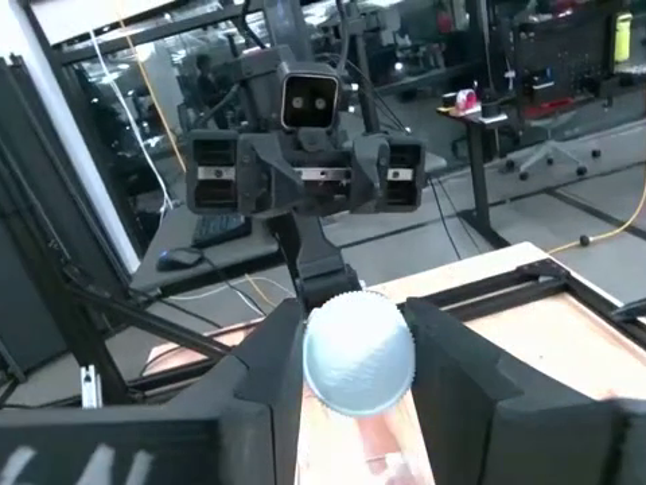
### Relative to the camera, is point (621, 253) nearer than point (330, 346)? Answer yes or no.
no

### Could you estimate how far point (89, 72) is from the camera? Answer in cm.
343 cm, roughly.

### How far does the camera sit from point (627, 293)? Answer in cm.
200 cm.

